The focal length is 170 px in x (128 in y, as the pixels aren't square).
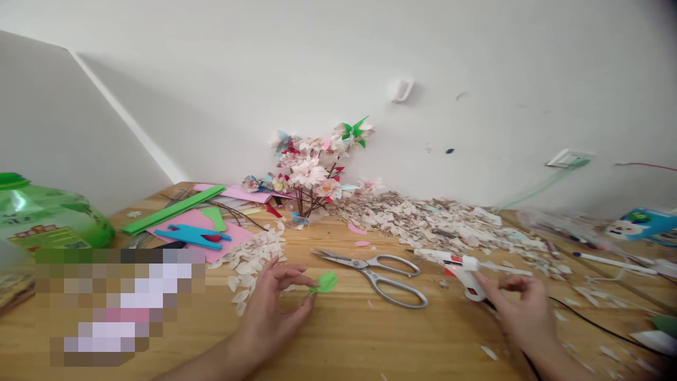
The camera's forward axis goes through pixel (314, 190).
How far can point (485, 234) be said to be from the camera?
49.2 centimetres

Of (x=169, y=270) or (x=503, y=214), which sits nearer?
(x=169, y=270)

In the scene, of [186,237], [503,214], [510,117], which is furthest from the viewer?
[503,214]

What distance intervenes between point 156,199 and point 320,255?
0.517 meters

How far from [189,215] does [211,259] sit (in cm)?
18.2

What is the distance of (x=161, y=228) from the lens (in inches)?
14.78

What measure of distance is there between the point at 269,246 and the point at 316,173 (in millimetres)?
235

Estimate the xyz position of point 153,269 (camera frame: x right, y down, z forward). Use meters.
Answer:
(-0.317, 0.208, 0.331)

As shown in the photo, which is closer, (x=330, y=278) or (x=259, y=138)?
(x=330, y=278)

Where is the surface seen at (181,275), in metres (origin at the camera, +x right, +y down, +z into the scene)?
(-0.262, 0.222, 0.330)

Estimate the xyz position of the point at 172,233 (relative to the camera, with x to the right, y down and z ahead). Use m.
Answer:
(-0.305, 0.123, 0.361)

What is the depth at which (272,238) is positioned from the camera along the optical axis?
394 mm

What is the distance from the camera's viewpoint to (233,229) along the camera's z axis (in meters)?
0.401

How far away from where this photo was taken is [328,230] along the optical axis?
0.441 m

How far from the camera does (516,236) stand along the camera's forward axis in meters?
0.501

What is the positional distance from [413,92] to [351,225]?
0.485m

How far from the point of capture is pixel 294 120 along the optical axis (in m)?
0.558

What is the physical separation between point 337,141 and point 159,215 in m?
0.502

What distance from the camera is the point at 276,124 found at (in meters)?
0.569

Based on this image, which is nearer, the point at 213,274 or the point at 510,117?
the point at 213,274

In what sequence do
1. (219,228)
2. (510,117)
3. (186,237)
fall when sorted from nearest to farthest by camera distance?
(186,237)
(219,228)
(510,117)

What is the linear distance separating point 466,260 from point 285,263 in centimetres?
33.1

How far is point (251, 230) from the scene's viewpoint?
16.02 inches
